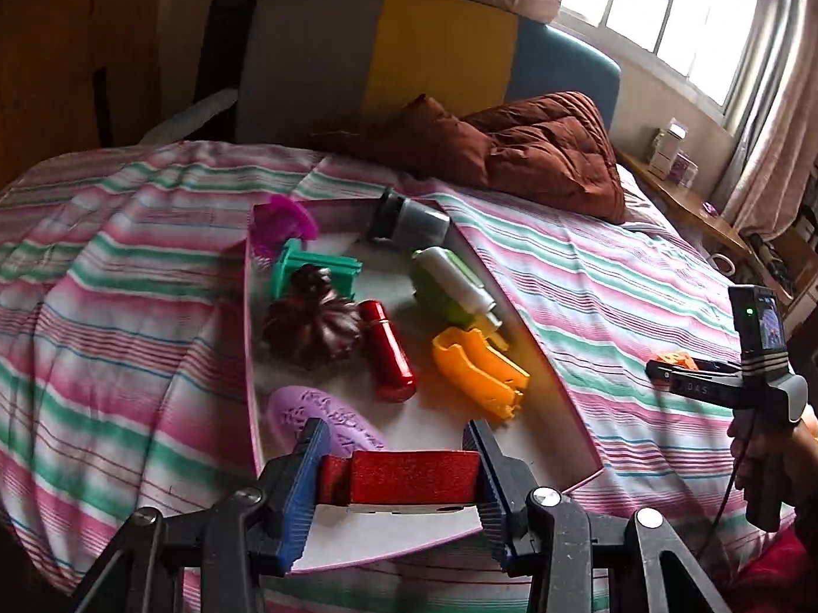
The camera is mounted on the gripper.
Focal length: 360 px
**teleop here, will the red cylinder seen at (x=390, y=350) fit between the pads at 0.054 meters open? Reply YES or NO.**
YES

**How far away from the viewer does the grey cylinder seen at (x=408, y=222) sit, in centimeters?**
30.3

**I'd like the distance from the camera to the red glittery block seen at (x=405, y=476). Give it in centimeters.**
9.2

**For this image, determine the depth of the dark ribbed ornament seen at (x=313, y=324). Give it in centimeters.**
20.7

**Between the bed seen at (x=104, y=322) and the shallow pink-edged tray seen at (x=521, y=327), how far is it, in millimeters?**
333

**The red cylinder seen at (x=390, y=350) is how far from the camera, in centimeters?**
22.4

